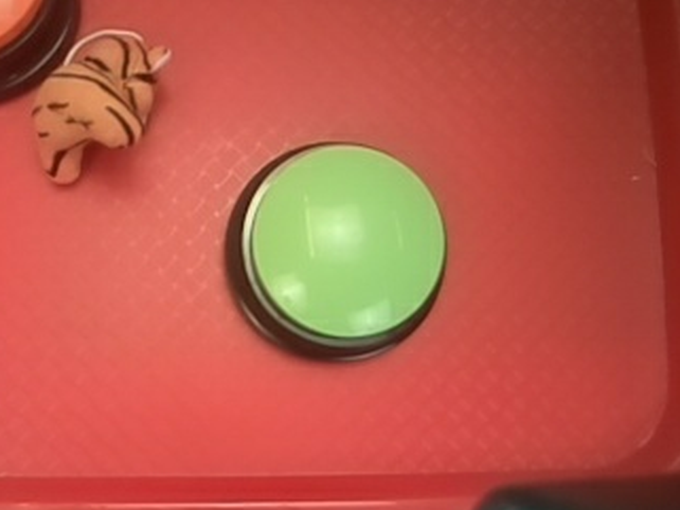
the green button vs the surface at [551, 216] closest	the green button
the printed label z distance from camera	not in view
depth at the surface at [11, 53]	25.8 centimeters
